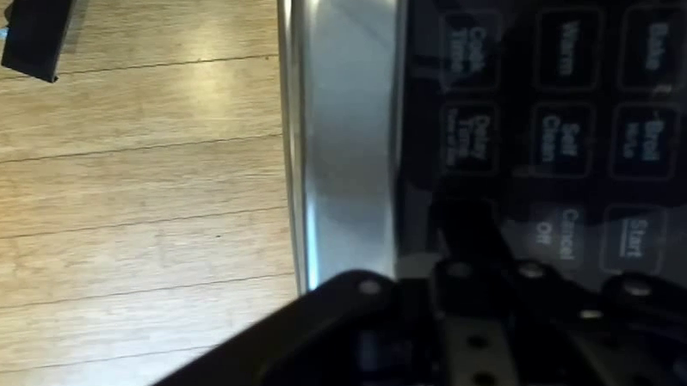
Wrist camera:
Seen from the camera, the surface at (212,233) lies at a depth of 1165 millimetres.
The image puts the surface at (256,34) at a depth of 1028 millimetres.
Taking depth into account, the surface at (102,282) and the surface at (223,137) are 365 millimetres apart.
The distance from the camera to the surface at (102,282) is 1176 millimetres.
